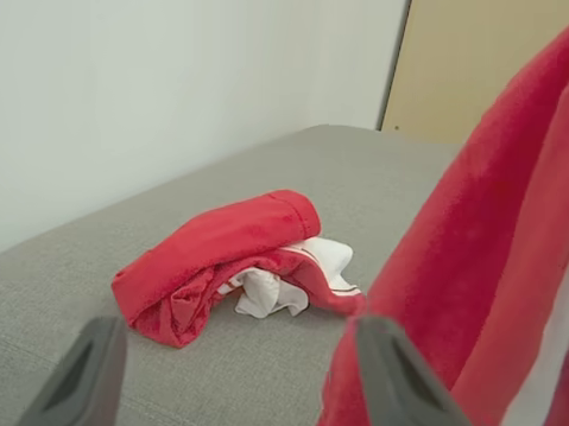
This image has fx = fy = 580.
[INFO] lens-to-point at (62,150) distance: 0.658 meters
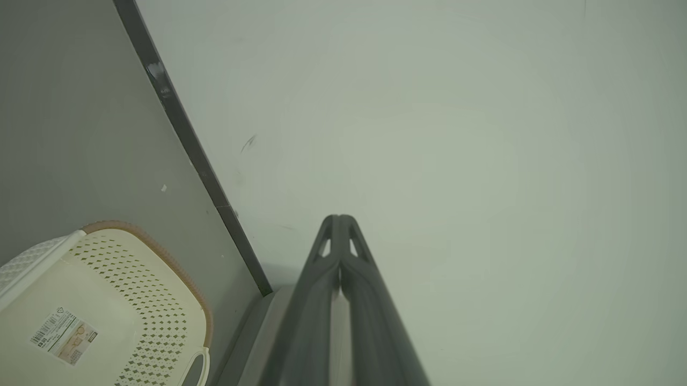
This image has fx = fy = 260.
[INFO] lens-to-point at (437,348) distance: 0.911 meters
